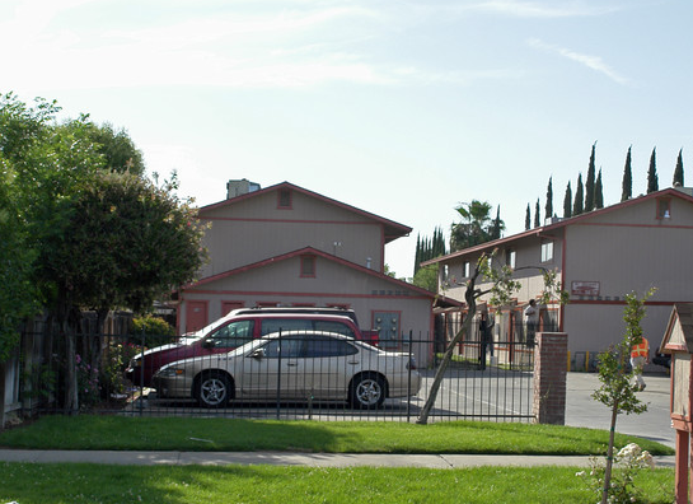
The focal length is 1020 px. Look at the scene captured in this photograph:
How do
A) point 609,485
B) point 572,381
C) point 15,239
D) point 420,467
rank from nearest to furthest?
point 609,485
point 420,467
point 15,239
point 572,381

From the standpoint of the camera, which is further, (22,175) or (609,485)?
(22,175)

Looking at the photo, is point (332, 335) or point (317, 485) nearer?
point (317, 485)

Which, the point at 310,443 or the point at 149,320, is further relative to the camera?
the point at 149,320

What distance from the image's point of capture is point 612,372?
8492 mm

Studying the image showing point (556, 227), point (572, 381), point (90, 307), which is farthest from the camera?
point (556, 227)

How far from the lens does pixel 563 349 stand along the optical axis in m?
14.9

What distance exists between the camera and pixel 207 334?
63.4ft

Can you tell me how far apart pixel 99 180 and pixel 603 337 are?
2688 centimetres

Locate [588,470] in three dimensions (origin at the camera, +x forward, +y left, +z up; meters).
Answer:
(9.53, -2.29, -2.07)

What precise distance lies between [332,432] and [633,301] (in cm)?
611

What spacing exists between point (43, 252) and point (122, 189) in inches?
63.1

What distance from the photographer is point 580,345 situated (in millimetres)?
38960

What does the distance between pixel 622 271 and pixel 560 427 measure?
83.8 ft

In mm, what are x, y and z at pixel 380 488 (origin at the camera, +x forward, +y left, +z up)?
(9674, -327, -2236)

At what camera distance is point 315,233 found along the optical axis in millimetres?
38480

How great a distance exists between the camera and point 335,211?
3859cm

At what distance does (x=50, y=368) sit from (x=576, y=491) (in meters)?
8.89

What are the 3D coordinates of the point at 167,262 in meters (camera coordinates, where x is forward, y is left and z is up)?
(16.14, 2.75, -0.17)

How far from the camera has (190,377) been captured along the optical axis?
57.9 ft

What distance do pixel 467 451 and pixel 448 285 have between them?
4735cm

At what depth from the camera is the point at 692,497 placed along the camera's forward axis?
8.23 meters

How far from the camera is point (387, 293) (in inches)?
1364
